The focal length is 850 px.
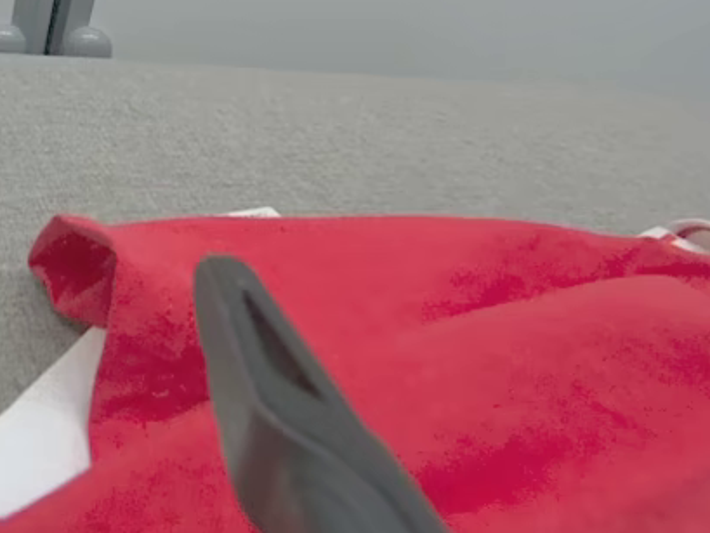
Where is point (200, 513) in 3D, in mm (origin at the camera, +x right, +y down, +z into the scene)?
(-29, 48, 166)

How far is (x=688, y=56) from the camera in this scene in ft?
3.02

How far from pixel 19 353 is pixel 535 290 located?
0.490 feet

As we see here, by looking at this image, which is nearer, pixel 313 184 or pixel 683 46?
pixel 313 184

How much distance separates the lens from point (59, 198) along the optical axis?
244 mm

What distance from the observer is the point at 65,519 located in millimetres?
153

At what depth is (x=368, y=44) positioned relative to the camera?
29.85 inches

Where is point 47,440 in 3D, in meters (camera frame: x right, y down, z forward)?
(-0.063, 0.038, 0.173)

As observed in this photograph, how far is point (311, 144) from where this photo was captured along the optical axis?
13.03 inches

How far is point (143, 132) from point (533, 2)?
0.58 m

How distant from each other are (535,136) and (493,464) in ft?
0.75

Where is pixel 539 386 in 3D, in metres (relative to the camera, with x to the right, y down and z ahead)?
(0.041, 0.028, 0.229)

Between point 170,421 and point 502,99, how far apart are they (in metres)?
0.30

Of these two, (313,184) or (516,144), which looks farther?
(516,144)

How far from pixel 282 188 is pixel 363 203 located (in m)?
0.03

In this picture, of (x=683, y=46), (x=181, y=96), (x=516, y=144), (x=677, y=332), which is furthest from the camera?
(x=683, y=46)

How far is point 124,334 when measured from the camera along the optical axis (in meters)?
0.19

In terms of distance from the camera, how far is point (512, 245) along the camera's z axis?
0.912 feet

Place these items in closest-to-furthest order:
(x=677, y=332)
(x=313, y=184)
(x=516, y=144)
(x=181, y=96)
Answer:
(x=677, y=332), (x=313, y=184), (x=181, y=96), (x=516, y=144)

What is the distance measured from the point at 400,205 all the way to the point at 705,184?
0.578ft

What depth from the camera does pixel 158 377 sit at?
191 millimetres

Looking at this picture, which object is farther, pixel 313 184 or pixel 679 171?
pixel 679 171

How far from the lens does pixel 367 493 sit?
7.7 cm
